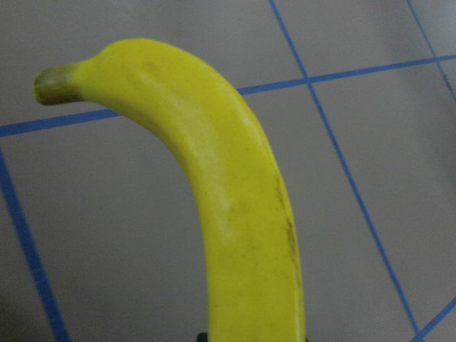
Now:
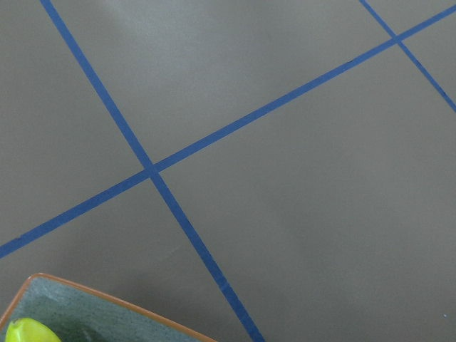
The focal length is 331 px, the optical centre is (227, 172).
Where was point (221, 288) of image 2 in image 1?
[37, 282]
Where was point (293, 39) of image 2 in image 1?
[207, 47]
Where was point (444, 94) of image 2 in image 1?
[334, 143]
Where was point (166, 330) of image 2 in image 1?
out of view
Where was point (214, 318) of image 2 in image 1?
[15, 314]
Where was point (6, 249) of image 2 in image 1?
out of view
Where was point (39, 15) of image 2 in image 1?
out of view
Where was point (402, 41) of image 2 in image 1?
[312, 84]
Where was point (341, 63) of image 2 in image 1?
[248, 85]
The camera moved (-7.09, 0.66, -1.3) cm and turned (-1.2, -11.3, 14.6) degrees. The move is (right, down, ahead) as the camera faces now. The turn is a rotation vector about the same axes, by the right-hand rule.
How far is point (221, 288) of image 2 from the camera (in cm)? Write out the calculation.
Same point in image 1: (37, 282)
Lens distortion: small
Without the rotation = (37, 282) rotated by (1.2, 11.3, -14.6) degrees = (145, 299)
Parallax in x = 145 - 221 = -76 px
Pixels from centre = 145 - 227 = -82 px
Depth = (focal length · move right - pixels from centre · move ahead) / parallax = (331 · (-7.09) - (-82) · (-1.3)) / (-76) = (-2346.79 - 106.6) / (-76) = -2453.39 / (-76) = 32.3 cm
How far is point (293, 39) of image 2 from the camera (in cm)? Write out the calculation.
Same point in image 1: (207, 47)
Lens distortion: small
Without the rotation = (207, 47) rotated by (1.2, 11.3, -14.6) degrees = (240, 40)
Parallax in x = 240 - 293 = -53 px
Pixels from centre = 240 - 227 = 13 px
Depth = (focal length · move right - pixels from centre · move ahead) / parallax = (331 · (-7.09) - 13 · (-1.3)) / (-53) = (-2346.79 - (-16.9)) / (-53) = -2329.89 / (-53) = 44.0 cm
